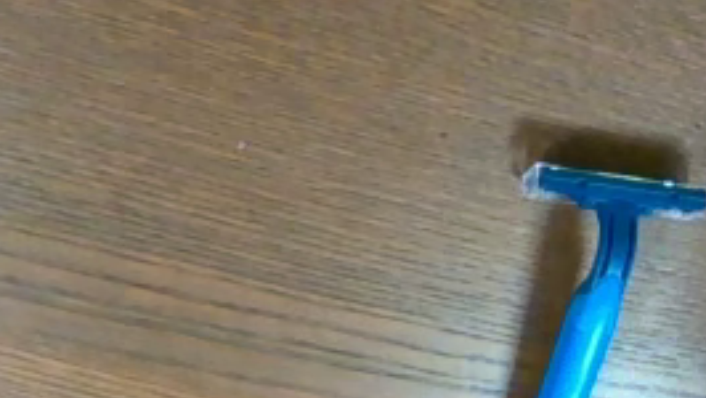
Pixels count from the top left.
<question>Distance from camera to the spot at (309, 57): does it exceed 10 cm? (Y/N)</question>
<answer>Y.</answer>
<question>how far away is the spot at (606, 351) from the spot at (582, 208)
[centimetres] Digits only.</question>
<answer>3.6</answer>
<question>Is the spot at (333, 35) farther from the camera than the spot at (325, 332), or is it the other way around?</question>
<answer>spot at (325, 332)</answer>
